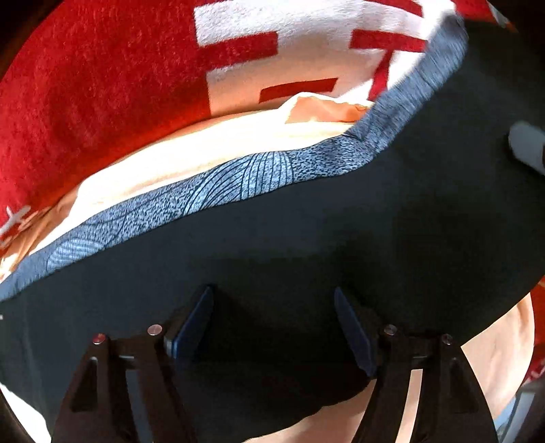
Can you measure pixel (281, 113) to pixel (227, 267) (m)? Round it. Approximately 0.14 m.
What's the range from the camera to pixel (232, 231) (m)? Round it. 0.12 m.
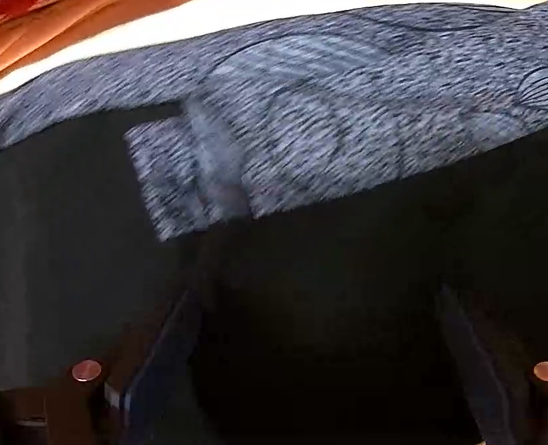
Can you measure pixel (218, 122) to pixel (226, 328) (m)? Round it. Approximately 0.08 m.
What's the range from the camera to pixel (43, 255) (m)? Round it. 0.17 m.
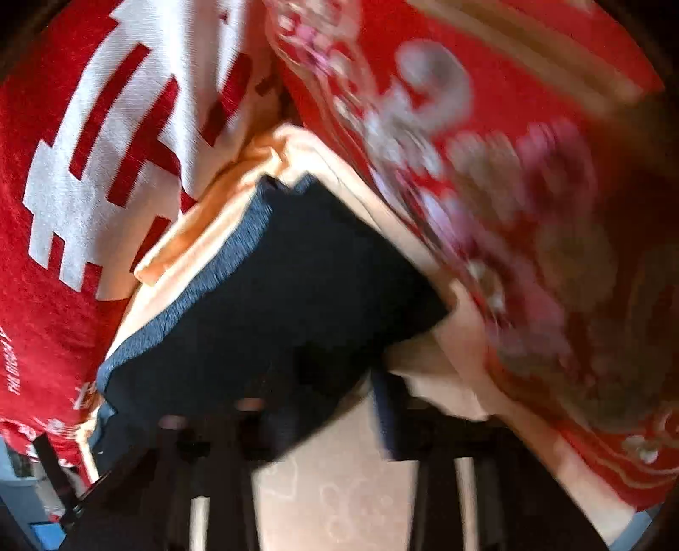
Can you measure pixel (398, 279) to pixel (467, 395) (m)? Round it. Approximately 0.08 m.
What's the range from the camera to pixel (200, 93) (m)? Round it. 0.13 m.
